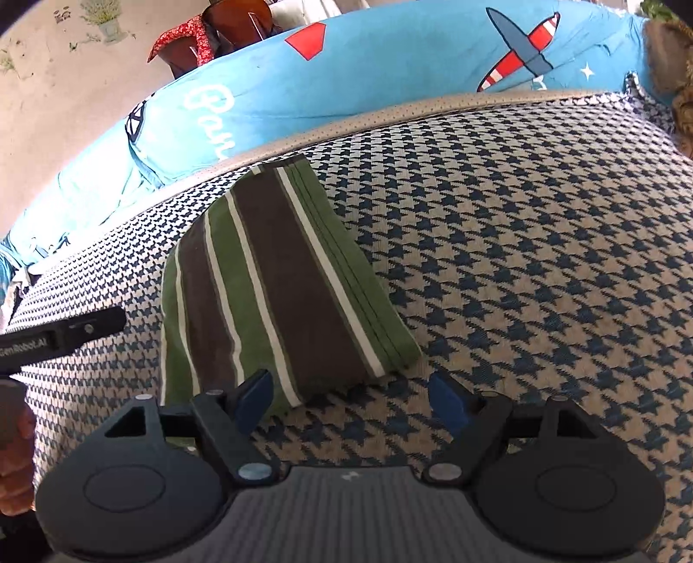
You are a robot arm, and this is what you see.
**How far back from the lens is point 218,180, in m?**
0.431

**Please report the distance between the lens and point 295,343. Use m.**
0.192

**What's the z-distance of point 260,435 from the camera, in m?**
0.186

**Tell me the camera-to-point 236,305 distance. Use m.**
0.220

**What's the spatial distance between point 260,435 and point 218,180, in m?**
0.387

